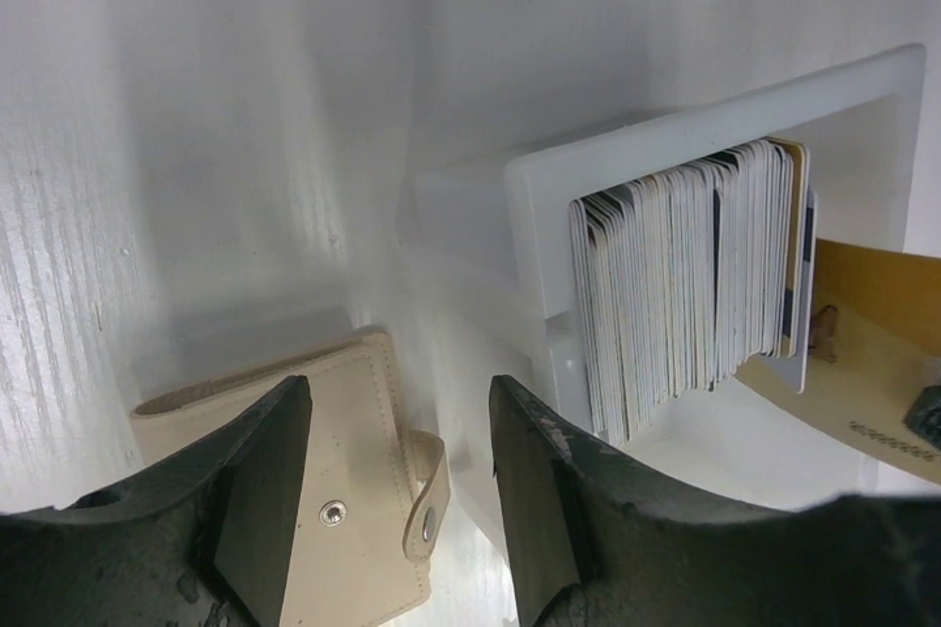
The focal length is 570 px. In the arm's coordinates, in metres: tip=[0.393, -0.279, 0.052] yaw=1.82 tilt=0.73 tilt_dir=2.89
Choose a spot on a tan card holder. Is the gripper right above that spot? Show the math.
Tan card holder: pixel (375, 490)
Spot straight below the gripper: (369, 358)
Gap right in the image ≈ 0.001 m
Gap up in the image ≈ -0.045 m
Image right, in the arm's axes = (cos(yaw), sin(yaw)) = (cos(1.82), sin(1.82)) = (-0.247, 0.969)
Image up, in the arm's axes = (-sin(yaw), cos(yaw)) = (-0.969, -0.247)
Move = gap right · image right + gap up · image up = 0.001 · (-0.247, 0.969) + (-0.045) · (-0.969, -0.247) = (0.043, 0.012) m
Goal = tip + move = (0.393, -0.279) + (0.043, 0.012) = (0.436, -0.267) m
Length of the move = √(0.043² + 0.012²) = 0.045 m
Lined up (within 0.02 m)? 0.045 ≥ 0.02, so no
